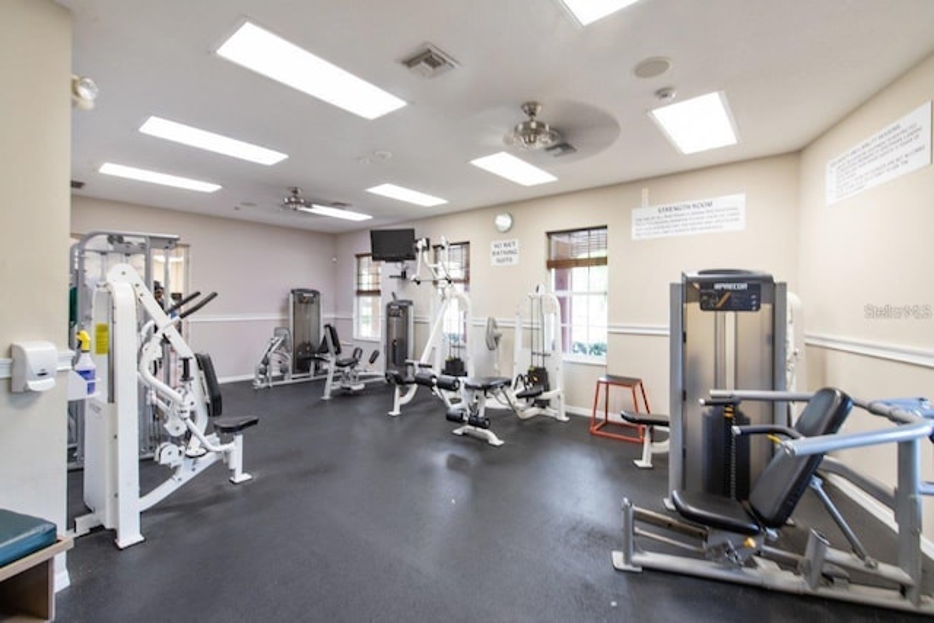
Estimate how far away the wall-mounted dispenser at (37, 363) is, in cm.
176.7
